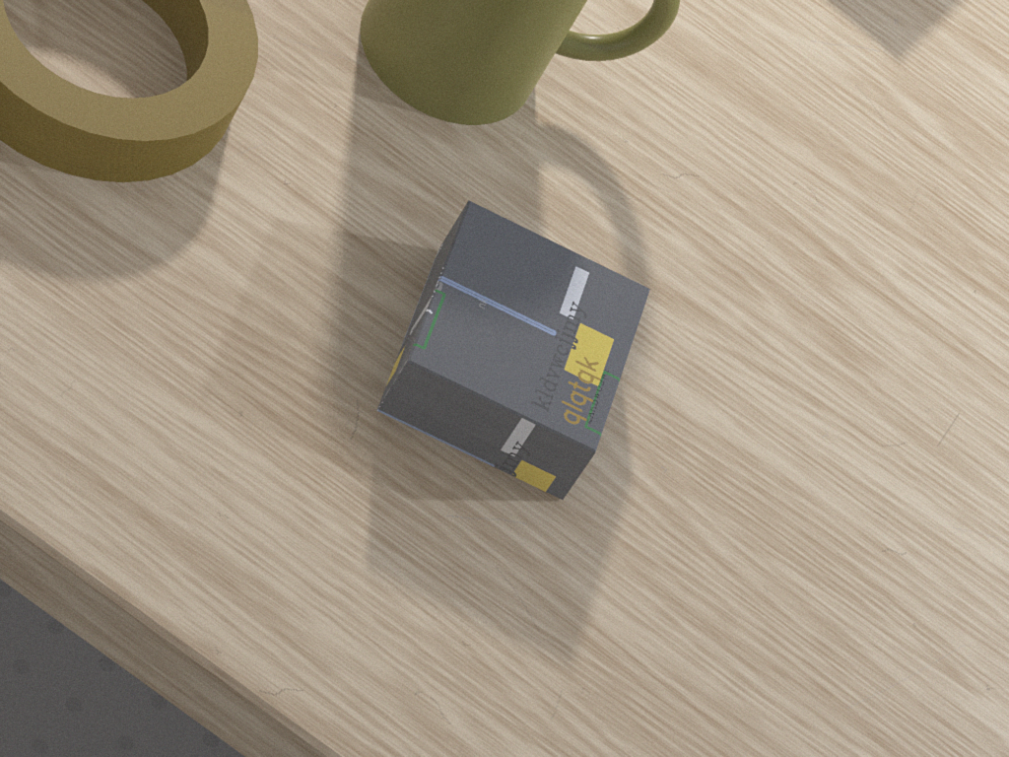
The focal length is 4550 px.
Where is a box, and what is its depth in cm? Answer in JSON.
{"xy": [514, 351], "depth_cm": 157.0}
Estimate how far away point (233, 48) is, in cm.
161.2
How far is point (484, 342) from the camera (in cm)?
156.7
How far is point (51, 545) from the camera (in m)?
1.486
